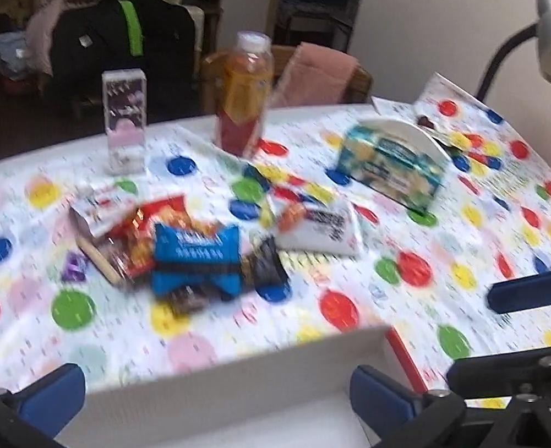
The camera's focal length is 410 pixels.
Is the white cardboard box at (228, 387) nearer to the camera than the white packet at (322, 227), or the other way round?
=> The white cardboard box.
At what distance from the camera does the surface at (49, 302) appear, in cm? Round it. Spell it out.
=> Thirty-six centimetres.
How far into the scene is the dark wrapper at (267, 266), counting from the camera, in cm? Round it. Spell it out.
=> Forty-two centimetres.
